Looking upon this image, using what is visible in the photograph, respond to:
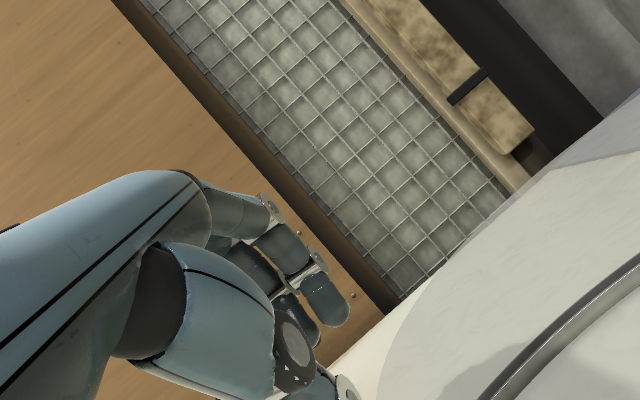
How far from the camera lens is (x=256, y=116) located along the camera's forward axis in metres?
0.516

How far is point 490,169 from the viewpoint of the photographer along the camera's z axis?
51.0cm

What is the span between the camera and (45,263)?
0.252 ft

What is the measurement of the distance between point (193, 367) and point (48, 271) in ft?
0.147

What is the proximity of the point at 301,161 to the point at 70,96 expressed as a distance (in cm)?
23.7

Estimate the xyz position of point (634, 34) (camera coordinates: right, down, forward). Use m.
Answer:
(0.358, -0.188, 0.552)

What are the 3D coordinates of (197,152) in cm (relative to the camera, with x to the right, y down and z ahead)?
(-12.0, -4.7, 47.5)

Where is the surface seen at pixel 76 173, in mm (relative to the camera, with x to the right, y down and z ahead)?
(-238, -26, 475)

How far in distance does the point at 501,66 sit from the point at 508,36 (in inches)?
1.37

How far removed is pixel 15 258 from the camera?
0.074 metres

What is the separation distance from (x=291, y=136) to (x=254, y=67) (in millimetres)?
84

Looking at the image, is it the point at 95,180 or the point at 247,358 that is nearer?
the point at 247,358

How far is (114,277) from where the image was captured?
9.0 centimetres

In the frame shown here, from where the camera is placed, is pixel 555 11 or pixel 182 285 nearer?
pixel 182 285

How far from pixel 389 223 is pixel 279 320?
0.383 metres

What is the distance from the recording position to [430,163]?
51.4 cm

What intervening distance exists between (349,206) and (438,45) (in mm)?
185

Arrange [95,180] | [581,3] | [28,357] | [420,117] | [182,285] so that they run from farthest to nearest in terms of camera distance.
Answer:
1. [581,3]
2. [420,117]
3. [95,180]
4. [182,285]
5. [28,357]

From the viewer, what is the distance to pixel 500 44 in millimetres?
540

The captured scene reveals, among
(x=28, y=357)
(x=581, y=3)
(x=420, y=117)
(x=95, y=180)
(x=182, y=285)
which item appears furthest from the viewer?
(x=581, y=3)

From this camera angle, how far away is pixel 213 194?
6.40 inches

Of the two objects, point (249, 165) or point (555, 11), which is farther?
point (555, 11)

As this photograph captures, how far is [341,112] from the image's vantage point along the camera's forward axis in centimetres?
51.6
